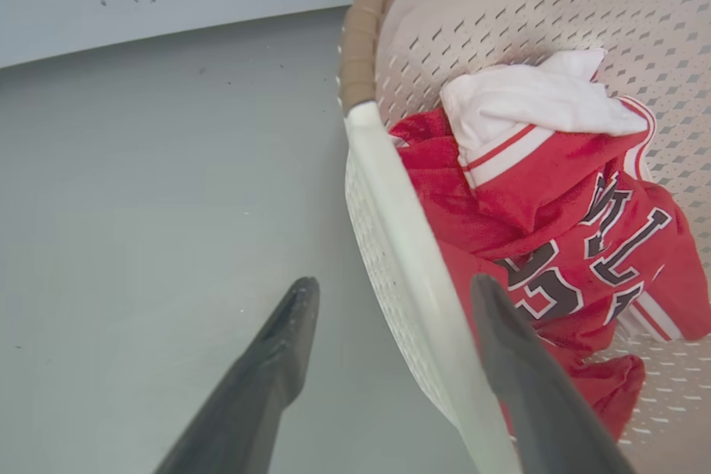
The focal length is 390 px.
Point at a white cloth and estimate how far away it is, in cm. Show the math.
Pixel: (508, 97)
Edges: (448, 121), (605, 90)
Size in pixels = √((605 − 448)² + (121 − 90)²) = 160 px
Real size ≈ 10.4 cm
Depth = focal length × real size ÷ size in pixels = 390 × 10.4 ÷ 160 = 25.4 cm
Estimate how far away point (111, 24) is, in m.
0.21
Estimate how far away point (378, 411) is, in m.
0.27
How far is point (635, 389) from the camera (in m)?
0.22
